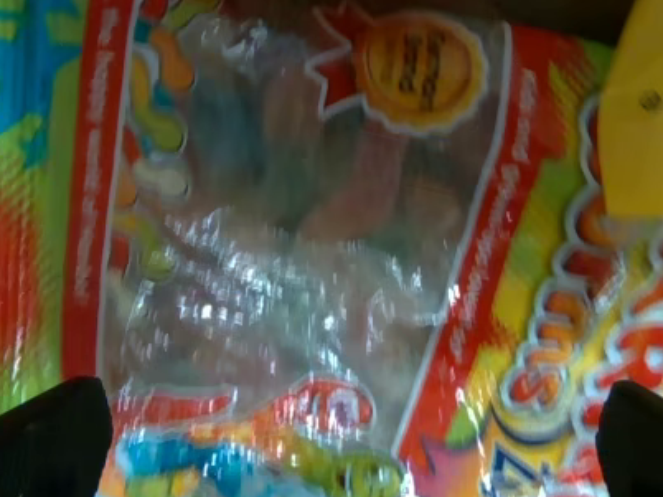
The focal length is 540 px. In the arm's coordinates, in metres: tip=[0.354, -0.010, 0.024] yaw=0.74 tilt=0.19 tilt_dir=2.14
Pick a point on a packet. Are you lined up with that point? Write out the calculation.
Packet: pixel (358, 352)
Where the gripper would land: (342, 328)
Offset right in the picture: about 0.004 m
Offset up in the picture: about -0.006 m
Picture right, in the arm's axes = (cos(yaw), sin(yaw)) = (cos(0.74), sin(0.74)) = (0.738, 0.674)
Picture up, in the arm's axes = (-sin(yaw), cos(yaw)) = (-0.674, 0.738)
Move = offset right * picture right + offset up * picture up = 0.004 * (0.738, 0.674) + (-0.006) * (-0.674, 0.738) = (0.007, -0.002) m
Target = tip + move = (0.354, -0.010) + (0.007, -0.002) = (0.361, -0.012) m
Distance to move = sqrt(0.007^2 + (-0.002)^2) = 0.007 m
Lined up (within 0.02 m)? 0.007 < 0.02, so yes
